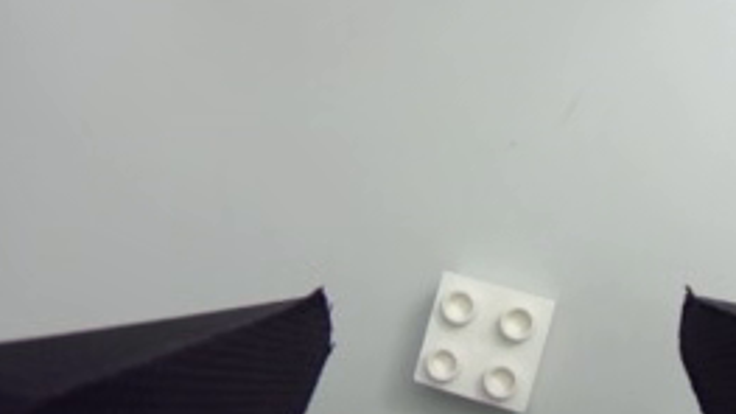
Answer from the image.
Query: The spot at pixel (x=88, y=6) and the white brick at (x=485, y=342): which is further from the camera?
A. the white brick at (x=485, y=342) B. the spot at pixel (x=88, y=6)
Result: B. the spot at pixel (x=88, y=6)
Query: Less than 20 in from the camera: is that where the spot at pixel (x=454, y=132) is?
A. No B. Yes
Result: B. Yes
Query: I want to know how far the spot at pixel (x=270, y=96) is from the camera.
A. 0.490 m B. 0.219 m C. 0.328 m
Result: B. 0.219 m
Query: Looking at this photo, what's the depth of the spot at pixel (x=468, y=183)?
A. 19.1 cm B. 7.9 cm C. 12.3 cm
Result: A. 19.1 cm
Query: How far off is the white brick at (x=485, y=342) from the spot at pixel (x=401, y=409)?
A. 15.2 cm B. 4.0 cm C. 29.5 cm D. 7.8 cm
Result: B. 4.0 cm
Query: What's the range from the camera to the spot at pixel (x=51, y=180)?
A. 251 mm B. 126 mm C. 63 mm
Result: A. 251 mm
